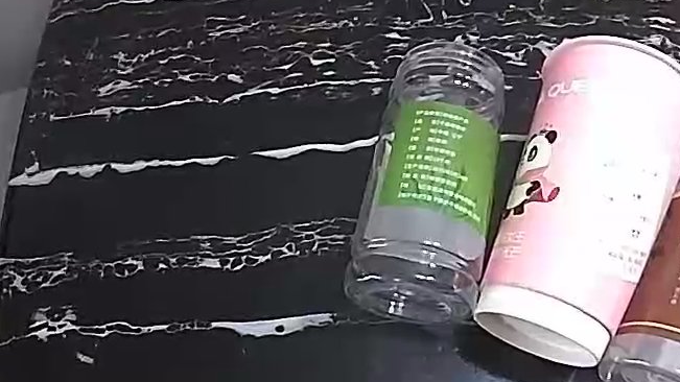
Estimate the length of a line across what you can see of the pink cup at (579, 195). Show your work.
Real span ≈ 6.7 cm
Endpoints: (518, 170), (657, 227)
Apparent span = sqrt((657 - 518)^2 + (227 - 170)^2) = 150 px
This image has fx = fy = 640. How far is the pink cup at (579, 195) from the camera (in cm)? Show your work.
Distance from the camera = focal length * real span / apparent span = 640 * 6.7 / 150 = 28.6 cm
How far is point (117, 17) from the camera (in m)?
0.395
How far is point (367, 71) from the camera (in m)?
0.373
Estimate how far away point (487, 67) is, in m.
0.310
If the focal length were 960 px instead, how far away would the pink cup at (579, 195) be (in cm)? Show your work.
Distance from the camera = focal length * real span / apparent span = 960 * 6.7 / 150 = 42.9 cm
